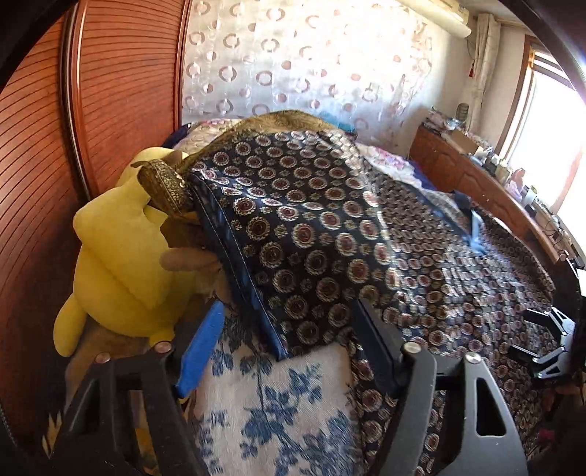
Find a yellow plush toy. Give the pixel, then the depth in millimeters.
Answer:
(121, 264), 217 millimeters

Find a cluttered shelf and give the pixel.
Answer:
(487, 183)

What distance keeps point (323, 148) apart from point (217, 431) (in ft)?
0.772

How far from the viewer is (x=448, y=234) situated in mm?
251

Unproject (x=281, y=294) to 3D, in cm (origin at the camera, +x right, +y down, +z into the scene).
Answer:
(-0.4, 2.9, 13.2)

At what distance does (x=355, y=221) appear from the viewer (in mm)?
152

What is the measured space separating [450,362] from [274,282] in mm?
102

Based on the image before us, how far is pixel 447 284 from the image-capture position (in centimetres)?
18.3

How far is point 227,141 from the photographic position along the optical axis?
7.39 inches

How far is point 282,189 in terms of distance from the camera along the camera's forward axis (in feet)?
0.537

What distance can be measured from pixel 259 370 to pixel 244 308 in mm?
39

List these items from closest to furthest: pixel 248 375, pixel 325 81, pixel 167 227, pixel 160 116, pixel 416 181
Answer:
pixel 248 375 < pixel 167 227 < pixel 160 116 < pixel 416 181 < pixel 325 81

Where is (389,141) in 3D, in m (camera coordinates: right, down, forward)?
(1.018, -1.044, 1.913)

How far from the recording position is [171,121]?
2.860 feet

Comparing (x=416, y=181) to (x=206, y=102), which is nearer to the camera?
(x=416, y=181)

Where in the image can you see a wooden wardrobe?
[55,147]

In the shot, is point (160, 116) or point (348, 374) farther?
point (160, 116)

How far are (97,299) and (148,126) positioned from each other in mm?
781

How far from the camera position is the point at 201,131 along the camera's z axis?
0.956 meters

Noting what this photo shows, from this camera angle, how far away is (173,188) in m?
0.139
